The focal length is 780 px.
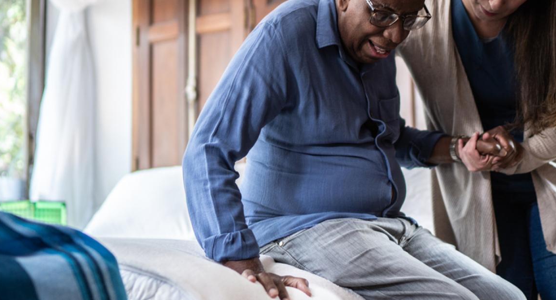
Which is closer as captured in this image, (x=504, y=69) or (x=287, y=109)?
(x=287, y=109)

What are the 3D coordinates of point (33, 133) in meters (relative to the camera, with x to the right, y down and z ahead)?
(-1.29, -0.09, 4.19)

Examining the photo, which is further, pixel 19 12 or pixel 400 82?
pixel 19 12

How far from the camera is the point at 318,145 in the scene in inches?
59.8

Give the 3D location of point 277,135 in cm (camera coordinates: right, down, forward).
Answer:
(0, -3, 152)

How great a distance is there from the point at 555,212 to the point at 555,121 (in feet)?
0.71

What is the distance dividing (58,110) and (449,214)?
2.48 m

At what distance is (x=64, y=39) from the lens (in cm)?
398

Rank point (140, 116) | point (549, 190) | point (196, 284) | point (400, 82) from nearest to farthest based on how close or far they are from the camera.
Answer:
point (196, 284), point (549, 190), point (400, 82), point (140, 116)

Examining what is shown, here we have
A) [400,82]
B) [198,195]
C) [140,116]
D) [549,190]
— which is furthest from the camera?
[140,116]

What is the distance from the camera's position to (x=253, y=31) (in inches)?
59.7

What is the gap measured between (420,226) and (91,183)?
2621 mm

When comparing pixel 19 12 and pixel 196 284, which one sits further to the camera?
pixel 19 12

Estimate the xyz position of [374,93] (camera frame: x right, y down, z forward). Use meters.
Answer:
(0.20, -0.12, 1.63)

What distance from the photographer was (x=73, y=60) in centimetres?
399

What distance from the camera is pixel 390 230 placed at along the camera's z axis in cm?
152

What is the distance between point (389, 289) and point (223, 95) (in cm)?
45

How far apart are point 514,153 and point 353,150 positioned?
1.44 feet

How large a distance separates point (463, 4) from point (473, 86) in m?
0.20

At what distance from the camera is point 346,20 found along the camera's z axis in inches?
59.9

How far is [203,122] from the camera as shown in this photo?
139cm

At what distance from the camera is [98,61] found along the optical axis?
4183 millimetres

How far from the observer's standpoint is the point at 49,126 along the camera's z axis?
385 cm
